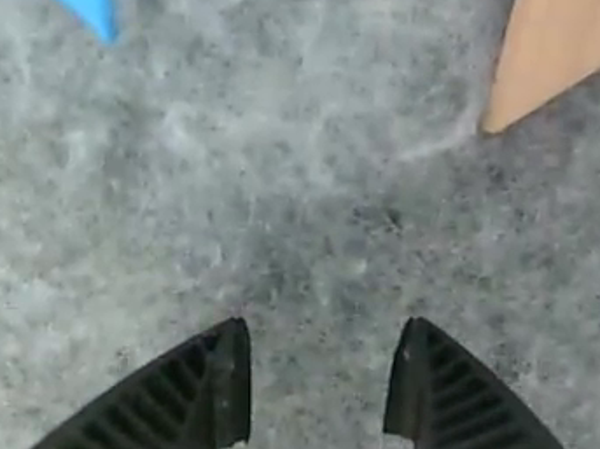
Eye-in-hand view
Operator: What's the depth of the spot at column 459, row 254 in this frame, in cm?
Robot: 13.8cm
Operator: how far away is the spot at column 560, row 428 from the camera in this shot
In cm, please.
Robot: 14.5cm
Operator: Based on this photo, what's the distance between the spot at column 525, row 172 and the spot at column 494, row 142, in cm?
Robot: 0.8cm
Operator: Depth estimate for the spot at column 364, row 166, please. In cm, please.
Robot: 13.3cm
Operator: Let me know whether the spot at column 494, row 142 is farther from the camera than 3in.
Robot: Yes
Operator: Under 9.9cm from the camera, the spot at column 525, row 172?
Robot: No
